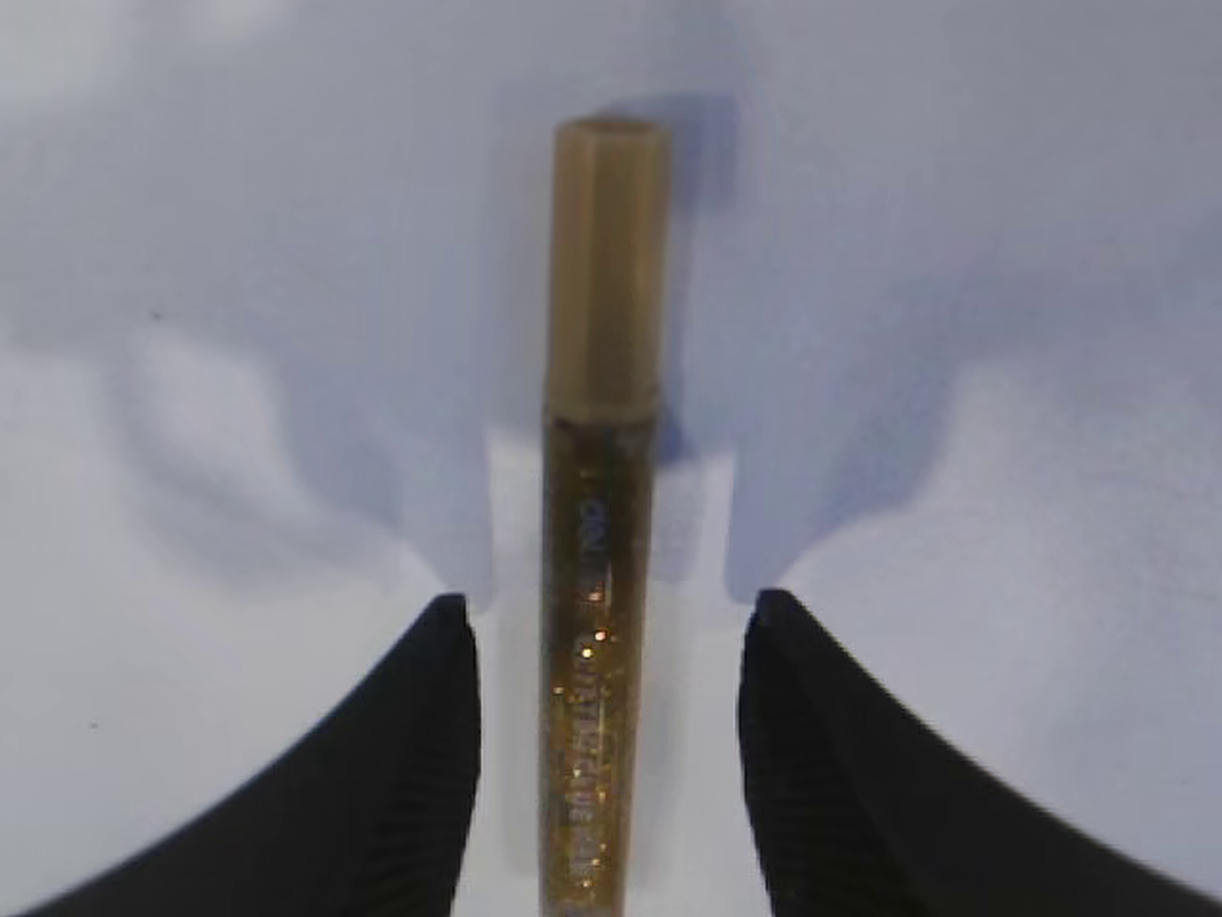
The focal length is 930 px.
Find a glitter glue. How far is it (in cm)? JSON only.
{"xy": [596, 575], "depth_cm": 12.1}
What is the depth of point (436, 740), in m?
0.092
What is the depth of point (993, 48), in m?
0.103
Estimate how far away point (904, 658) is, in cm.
14.2
